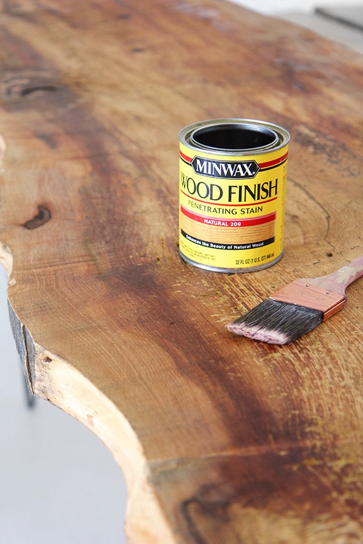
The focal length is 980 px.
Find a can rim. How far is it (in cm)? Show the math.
Location: (229, 123)
Opposite edges: (179, 135), (289, 137)
Size in pixels = sqrt((289 - 179)^2 + (137 - 135)^2) = 110 px
Physical size ≈ 10.7 cm
Distance from the camera = focal length * physical size / size in pixels = 980 * 10.7 / 110 = 95.3 cm
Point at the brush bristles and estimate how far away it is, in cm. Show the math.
Location: (276, 321)
Opposite edges: (227, 326), (322, 318)
Size in pixels = sqrt((322 - 227)^2 + (326 - 318)^2) = 95 px
Physical size ≈ 8.4 cm
Distance from the camera = focal length * physical size / size in pixels = 980 * 8.4 / 95 = 86.7 cm
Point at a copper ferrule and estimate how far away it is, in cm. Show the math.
Location: (310, 297)
Opposite edges: (276, 291), (343, 305)
Size in pixels = sqrt((343 - 276)^2 + (305 - 291)^2) = 68 px
Physical size ≈ 6.2 cm
Distance from the camera = focal length * physical size / size in pixels = 980 * 6.2 / 68 = 89.4 cm
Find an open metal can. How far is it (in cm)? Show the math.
Location: (232, 193)
Opposite edges: (229, 271), (235, 119)
Size in pixels = sqrt((235 - 229)^2 + (271 - 119)^2) = 152 px
Physical size ≈ 14.5 cm
Distance from the camera = focal length * physical size / size in pixels = 980 * 14.5 / 152 = 93.5 cm
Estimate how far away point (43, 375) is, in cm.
87.4
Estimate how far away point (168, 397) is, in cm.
79.6
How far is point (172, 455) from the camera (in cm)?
74.7
